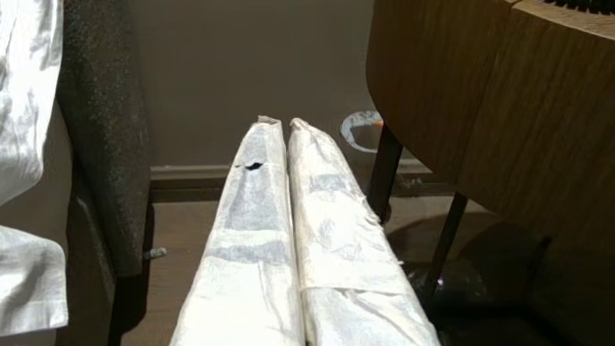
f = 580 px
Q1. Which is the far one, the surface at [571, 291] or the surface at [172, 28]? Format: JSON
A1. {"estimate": "surface at [571, 291]"}

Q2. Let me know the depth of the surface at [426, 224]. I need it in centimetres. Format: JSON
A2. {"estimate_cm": 107.1}

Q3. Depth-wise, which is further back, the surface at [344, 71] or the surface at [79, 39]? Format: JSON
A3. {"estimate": "surface at [344, 71]"}

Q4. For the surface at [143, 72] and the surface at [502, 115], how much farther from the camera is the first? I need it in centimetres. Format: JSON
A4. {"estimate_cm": 47.2}

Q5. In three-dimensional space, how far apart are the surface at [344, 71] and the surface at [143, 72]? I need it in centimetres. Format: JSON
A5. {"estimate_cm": 31.8}

